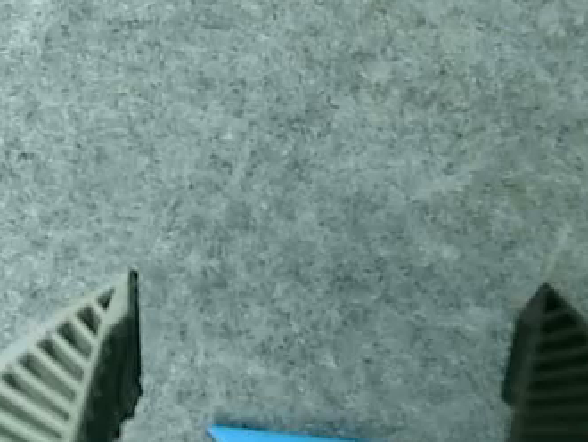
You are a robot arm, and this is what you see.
distance camera to pixel (x=369, y=321) ... 19.6cm
more remote of pixel (x=91, y=59) and pixel (x=118, y=353) ... pixel (x=91, y=59)
camera-to-pixel (x=66, y=293) distance ... 18.3cm
measured depth of pixel (x=296, y=398) ... 19.4cm
depth at pixel (x=11, y=294) ... 18.2cm
pixel (x=86, y=211) camera range ... 18.5cm
